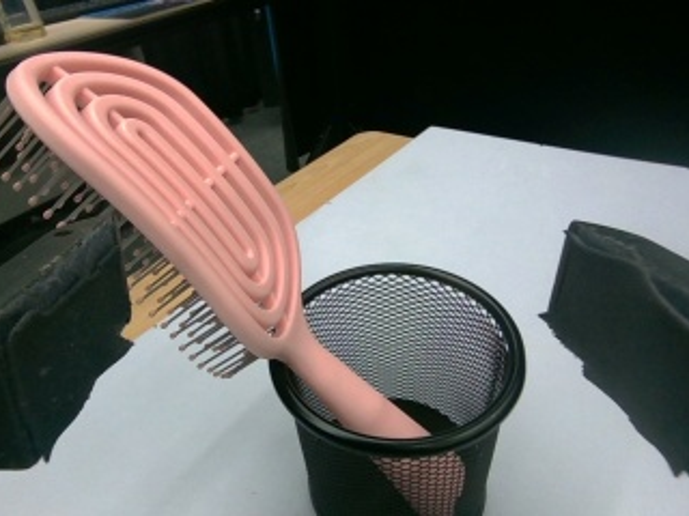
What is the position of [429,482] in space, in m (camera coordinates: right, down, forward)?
(0.028, 0.076, 0.160)

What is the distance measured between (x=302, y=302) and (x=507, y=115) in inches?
41.31

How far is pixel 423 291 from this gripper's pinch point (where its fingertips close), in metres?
0.096

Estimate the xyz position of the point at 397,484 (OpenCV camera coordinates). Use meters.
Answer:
(0.018, 0.077, 0.160)

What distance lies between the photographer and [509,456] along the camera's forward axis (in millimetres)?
237

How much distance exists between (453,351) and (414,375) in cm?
3.4

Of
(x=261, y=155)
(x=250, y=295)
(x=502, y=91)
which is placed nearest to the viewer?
(x=250, y=295)

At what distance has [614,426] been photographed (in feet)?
0.808

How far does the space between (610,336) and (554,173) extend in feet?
1.339

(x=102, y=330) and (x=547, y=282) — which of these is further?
(x=547, y=282)

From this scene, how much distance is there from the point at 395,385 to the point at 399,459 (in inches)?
4.14

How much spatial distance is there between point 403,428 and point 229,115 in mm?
2375

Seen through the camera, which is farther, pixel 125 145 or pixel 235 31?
pixel 235 31

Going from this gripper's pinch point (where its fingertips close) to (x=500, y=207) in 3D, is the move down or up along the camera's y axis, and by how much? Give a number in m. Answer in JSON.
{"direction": "up", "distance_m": 0.050}

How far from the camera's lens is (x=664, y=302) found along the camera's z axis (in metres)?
0.073

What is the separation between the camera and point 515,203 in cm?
41.6

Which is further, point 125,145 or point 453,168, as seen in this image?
point 453,168

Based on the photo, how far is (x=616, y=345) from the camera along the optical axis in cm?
8.2

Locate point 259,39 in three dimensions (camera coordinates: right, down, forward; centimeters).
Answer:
(-42.2, -107.9, 226.2)

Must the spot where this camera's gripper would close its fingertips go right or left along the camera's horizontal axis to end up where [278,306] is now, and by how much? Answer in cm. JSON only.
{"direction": "left", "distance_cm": 2.4}

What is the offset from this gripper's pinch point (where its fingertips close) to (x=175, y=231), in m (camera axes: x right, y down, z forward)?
(-0.045, -0.014, 0.007)

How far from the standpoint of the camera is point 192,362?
29.8 centimetres

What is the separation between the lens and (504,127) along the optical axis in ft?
3.674

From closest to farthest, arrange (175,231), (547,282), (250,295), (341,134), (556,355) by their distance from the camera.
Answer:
(175,231) → (250,295) → (556,355) → (547,282) → (341,134)

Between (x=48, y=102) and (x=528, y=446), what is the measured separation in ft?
0.821

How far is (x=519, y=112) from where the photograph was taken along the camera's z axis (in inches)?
42.60

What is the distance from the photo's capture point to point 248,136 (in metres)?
2.231
